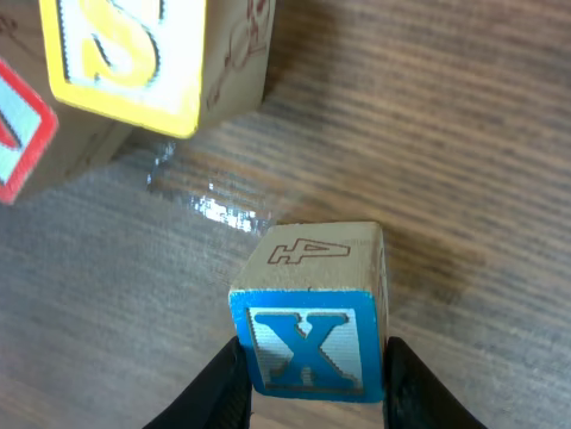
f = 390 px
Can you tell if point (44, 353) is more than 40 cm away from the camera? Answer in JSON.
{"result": false}
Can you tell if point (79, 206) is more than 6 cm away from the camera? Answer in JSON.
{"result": true}
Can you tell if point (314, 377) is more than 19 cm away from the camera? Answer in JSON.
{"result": false}
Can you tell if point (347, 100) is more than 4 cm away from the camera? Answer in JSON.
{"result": true}
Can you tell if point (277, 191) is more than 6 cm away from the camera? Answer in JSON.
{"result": true}
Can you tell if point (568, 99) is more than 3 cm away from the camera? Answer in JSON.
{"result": true}
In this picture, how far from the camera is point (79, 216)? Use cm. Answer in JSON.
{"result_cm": 12.7}
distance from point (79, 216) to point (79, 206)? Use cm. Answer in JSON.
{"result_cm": 0.4}
